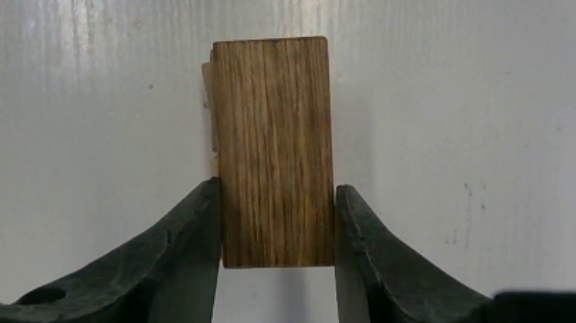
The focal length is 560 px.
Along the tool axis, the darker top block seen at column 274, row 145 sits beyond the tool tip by seven millimetres.
